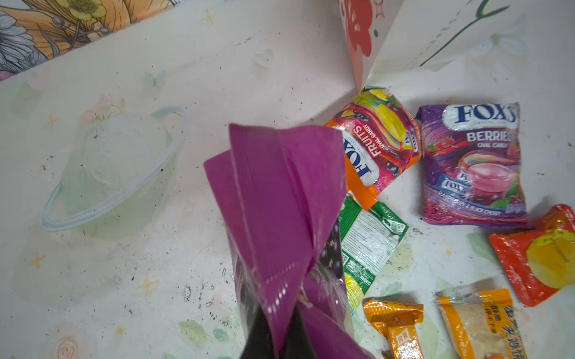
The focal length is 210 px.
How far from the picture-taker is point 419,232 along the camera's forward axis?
11.63 inches

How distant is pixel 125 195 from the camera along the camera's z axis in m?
0.320

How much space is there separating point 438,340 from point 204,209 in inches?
13.49

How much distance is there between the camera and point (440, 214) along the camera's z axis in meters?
0.274

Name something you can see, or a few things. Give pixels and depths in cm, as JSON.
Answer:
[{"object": "small orange sachet", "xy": [395, 329], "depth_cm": 26.2}]

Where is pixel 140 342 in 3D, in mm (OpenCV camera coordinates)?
(-200, 207, 284)

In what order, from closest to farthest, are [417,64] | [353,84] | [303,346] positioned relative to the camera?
[303,346], [417,64], [353,84]

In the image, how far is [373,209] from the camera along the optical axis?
286mm

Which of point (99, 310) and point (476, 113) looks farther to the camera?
point (99, 310)

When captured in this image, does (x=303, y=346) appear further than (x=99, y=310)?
No

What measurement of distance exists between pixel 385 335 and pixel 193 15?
1.843ft

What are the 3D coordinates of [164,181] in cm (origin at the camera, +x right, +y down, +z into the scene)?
(-19.3, 0.3, 32.1)

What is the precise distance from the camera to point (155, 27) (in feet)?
1.222

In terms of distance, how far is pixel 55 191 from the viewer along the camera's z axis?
1.071 ft

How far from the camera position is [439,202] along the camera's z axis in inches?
10.72

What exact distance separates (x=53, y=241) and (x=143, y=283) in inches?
6.50

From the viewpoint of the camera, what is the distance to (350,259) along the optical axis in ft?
0.873

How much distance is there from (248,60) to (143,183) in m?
0.255
